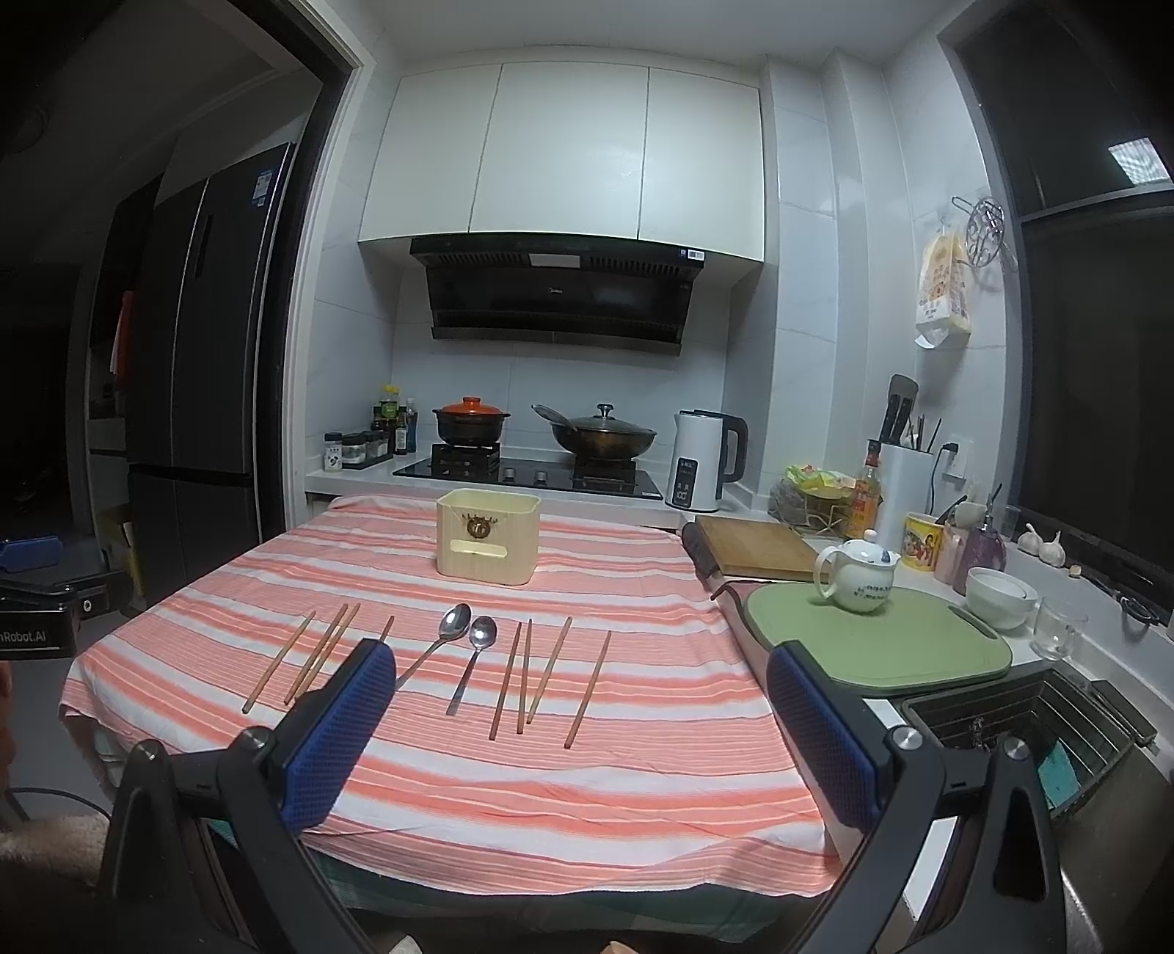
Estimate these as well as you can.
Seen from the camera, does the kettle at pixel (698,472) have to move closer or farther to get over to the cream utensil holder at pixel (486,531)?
Closer.

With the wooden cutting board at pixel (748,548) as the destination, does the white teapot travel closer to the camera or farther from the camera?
Farther.

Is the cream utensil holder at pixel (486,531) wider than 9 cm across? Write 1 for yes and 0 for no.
1

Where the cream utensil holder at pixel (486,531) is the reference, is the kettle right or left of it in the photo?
Right.

